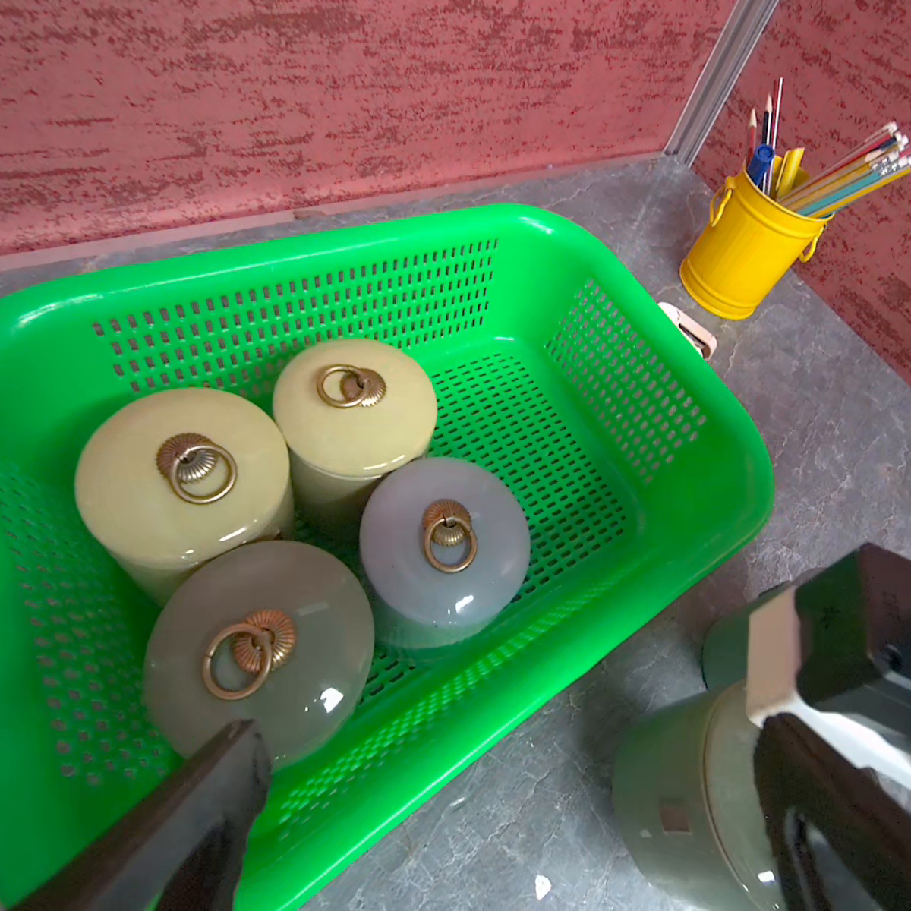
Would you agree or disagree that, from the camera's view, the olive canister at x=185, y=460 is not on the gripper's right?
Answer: agree
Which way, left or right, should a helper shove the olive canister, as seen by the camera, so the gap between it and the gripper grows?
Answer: left
